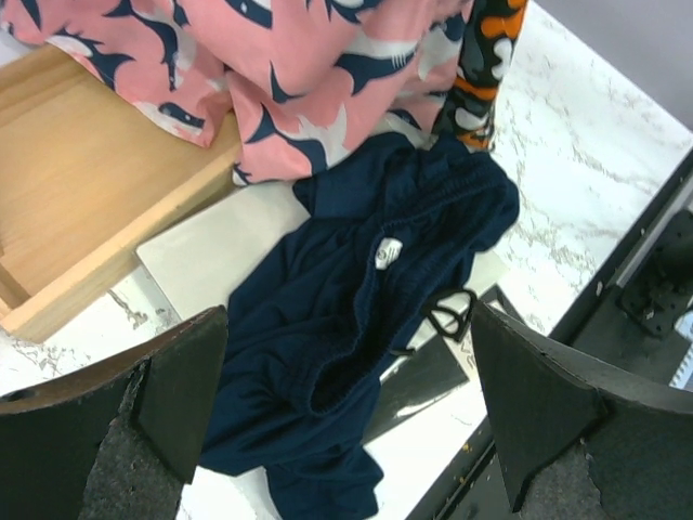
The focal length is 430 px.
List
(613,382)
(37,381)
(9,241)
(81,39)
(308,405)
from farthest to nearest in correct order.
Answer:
(81,39)
(9,241)
(37,381)
(308,405)
(613,382)

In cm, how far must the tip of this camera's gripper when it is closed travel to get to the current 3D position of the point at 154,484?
7.6

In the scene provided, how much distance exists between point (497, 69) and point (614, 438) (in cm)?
37.7

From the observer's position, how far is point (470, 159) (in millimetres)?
418

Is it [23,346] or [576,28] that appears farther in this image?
[576,28]

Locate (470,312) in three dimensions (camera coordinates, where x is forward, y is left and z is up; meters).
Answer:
(0.442, -0.122, -0.053)

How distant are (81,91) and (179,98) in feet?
0.410

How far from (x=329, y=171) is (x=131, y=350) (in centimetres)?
33.2

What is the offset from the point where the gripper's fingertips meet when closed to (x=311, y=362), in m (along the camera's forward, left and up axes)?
(0.170, 0.030, -0.057)

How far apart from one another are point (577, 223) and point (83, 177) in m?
0.588

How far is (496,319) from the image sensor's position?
0.126 metres

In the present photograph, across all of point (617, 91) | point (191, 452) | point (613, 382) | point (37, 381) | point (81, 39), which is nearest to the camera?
point (613, 382)

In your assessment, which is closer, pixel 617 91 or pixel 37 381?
pixel 37 381

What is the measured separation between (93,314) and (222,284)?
132 millimetres

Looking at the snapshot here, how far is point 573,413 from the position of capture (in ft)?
0.266

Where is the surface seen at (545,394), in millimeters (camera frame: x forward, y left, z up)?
(92, -42, -29)

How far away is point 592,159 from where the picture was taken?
23.28 inches

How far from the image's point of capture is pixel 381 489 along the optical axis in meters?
0.398

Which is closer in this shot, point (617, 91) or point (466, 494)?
point (466, 494)

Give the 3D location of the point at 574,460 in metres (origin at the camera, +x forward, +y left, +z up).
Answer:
(0.081, -0.043, -0.038)

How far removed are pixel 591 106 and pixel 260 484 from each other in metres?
0.666

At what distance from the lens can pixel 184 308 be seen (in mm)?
382

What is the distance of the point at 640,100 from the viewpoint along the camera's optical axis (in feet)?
2.143

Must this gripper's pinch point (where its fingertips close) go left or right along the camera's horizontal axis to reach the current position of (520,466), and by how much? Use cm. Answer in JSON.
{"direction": "right", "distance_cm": 4.4}

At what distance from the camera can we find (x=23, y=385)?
14.79 inches

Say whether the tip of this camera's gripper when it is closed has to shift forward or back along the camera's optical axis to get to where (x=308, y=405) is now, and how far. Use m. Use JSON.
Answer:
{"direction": "forward", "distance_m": 0.156}

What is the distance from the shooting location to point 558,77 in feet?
2.092
